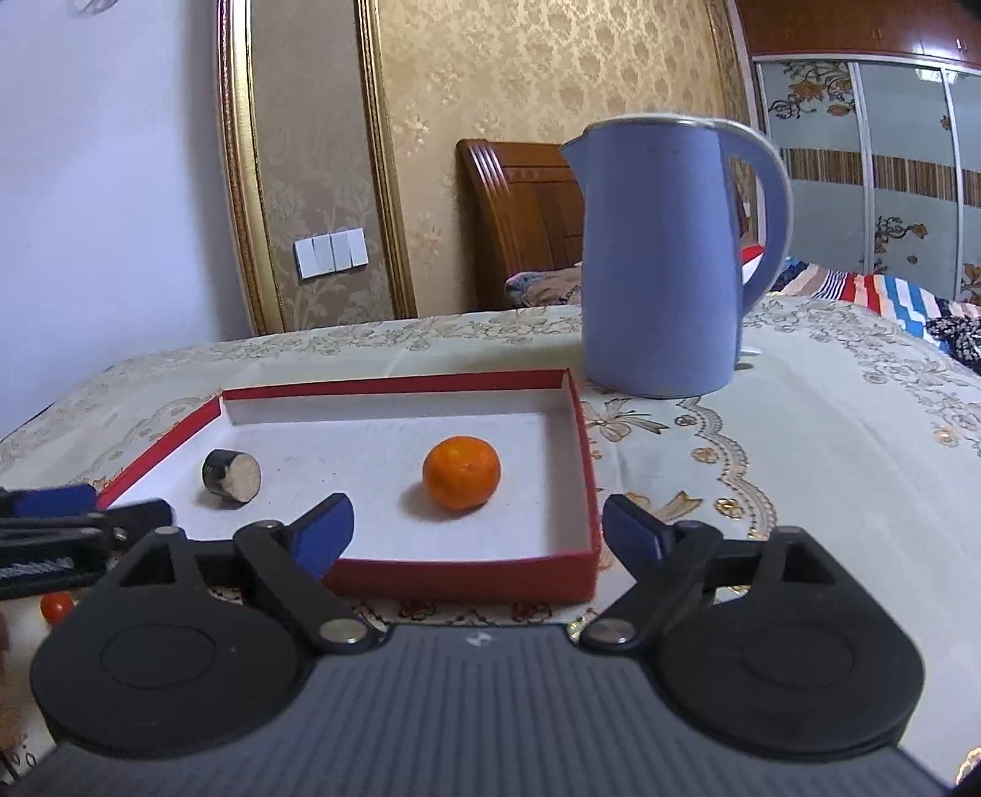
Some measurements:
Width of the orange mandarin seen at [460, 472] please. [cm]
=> 4.5 centimeters
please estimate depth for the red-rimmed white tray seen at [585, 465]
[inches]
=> 9.2 inches
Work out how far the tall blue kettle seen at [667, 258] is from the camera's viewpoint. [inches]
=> 13.0 inches
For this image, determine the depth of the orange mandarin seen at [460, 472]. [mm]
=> 246 millimeters
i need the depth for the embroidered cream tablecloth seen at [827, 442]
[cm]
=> 25.9 centimeters
